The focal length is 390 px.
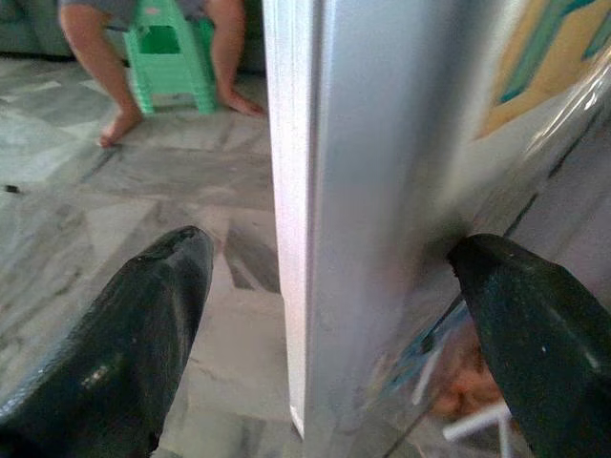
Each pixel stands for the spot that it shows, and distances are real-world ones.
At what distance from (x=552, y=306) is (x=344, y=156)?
44 mm

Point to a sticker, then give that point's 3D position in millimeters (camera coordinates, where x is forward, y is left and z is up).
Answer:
(535, 56), at (64, -38, 28)

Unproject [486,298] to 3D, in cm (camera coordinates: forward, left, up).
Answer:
(8.1, -3.8, -1.5)

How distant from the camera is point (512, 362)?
2.95 inches

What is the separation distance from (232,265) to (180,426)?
1.374ft

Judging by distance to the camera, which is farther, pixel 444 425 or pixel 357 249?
pixel 444 425

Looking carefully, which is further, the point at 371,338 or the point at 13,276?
the point at 13,276

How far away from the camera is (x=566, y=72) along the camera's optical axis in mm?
72

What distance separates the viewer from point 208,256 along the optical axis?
0.092m

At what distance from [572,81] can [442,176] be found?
32 mm

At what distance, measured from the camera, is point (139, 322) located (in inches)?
2.46

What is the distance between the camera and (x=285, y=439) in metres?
0.805

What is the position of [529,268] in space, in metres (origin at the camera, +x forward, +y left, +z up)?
(0.074, -0.043, -0.008)

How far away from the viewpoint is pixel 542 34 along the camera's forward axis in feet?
0.202

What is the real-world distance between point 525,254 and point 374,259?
31 millimetres

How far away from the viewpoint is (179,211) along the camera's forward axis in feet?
4.086

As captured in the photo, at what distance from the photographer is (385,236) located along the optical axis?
0.267 ft
